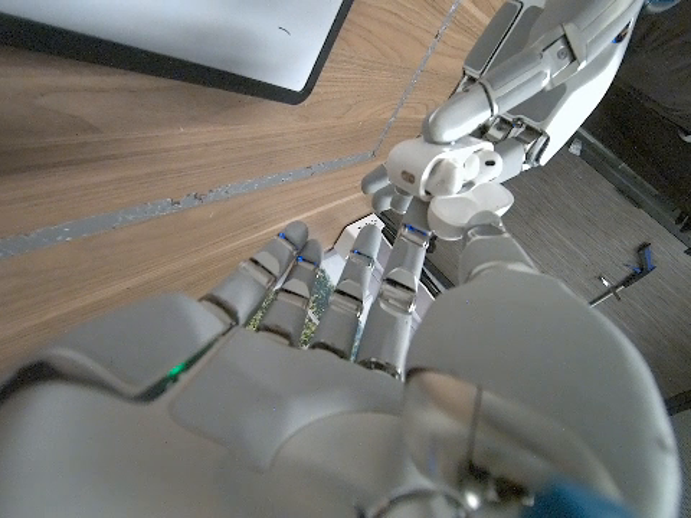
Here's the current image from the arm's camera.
From where the picture was taken, the spot at pixel column 567, row 199 is about 159.1cm away.
Seen from the camera, the spot at pixel column 133, row 49 lies at a depth of 19.2cm.
The distance between the lens and the spot at pixel column 5, row 153 is 18.7cm.
Looking at the spot at pixel column 305, row 215 and the tablet seen at column 174, row 35, the one further back is the spot at pixel column 305, row 215.
